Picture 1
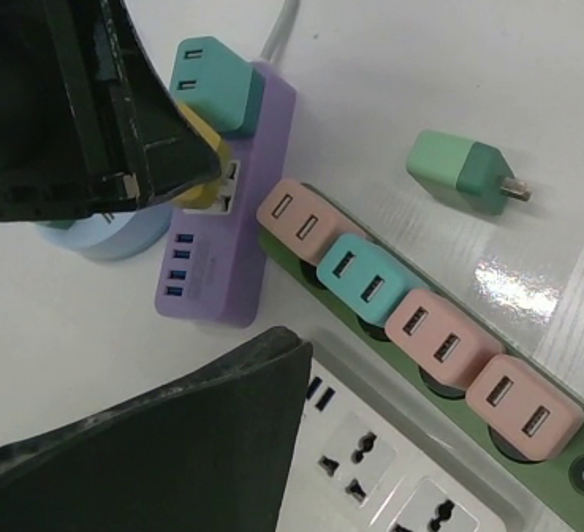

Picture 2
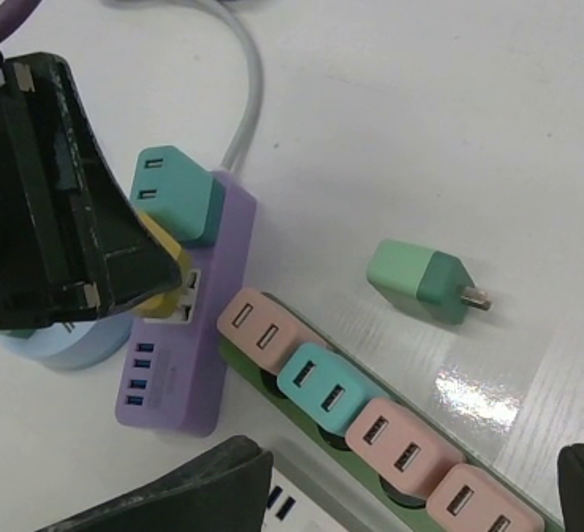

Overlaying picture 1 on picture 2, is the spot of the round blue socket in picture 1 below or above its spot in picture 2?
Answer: above
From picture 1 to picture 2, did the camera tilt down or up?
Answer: up
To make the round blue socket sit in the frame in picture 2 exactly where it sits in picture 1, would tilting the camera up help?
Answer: no
